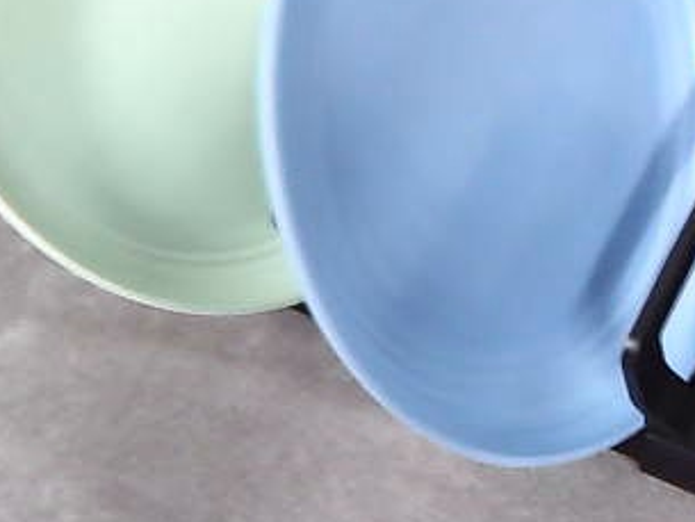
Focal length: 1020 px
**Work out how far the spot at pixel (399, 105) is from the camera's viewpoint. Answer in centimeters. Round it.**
28 cm

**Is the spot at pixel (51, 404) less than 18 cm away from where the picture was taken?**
no

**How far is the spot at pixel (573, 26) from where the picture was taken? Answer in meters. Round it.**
0.32 m

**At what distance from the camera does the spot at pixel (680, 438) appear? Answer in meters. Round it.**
0.31 m

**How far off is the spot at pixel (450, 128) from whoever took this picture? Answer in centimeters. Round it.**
29 cm

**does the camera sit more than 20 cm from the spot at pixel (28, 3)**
yes

